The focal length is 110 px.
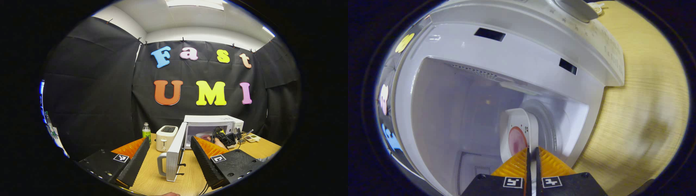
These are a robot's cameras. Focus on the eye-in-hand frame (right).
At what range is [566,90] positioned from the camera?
3.93 inches

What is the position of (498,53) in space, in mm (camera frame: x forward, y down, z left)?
(76, -40, 19)

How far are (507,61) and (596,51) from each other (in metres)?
0.082

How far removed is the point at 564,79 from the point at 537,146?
0.343 ft

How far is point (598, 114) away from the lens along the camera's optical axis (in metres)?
0.141

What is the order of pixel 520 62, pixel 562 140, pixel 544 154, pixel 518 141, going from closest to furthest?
1. pixel 520 62
2. pixel 544 154
3. pixel 562 140
4. pixel 518 141

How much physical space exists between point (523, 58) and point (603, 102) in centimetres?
15.2

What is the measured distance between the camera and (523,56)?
3.22 inches

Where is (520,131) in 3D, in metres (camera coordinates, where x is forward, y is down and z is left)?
(0.169, 0.064, 0.003)

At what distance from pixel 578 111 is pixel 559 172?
0.093 m

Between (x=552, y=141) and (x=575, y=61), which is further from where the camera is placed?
(x=552, y=141)

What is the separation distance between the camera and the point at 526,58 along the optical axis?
83 millimetres

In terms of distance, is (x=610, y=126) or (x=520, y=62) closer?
(x=520, y=62)

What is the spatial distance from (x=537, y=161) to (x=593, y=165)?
10.8cm

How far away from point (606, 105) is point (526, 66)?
14.6 cm

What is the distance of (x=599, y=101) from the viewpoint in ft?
0.408

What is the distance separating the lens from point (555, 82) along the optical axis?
0.310 feet

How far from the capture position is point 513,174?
6.9 centimetres

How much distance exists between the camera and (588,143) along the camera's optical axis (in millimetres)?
137

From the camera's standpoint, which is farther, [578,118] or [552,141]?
[552,141]

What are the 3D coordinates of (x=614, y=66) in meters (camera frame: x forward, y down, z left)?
(0.084, -0.047, -0.108)

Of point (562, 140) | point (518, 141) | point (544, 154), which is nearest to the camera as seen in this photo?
point (544, 154)

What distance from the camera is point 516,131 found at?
0.181 metres
